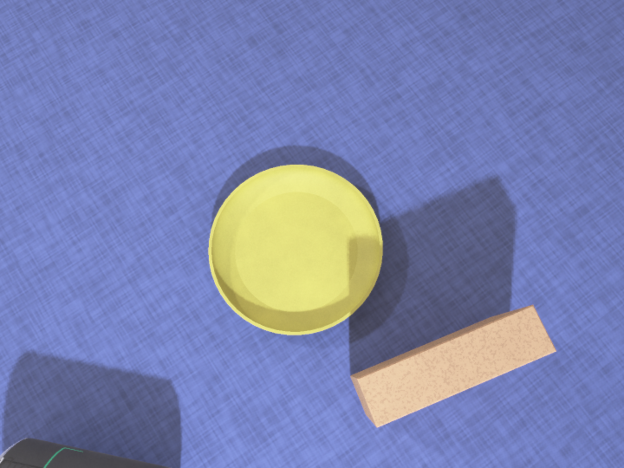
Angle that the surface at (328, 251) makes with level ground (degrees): 0
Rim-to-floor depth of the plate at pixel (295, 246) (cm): 1.4
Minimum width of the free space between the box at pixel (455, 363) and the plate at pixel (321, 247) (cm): 3.8
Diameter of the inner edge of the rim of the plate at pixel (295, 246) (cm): 13.1
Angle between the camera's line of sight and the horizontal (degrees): 76
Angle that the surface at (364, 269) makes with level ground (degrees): 26
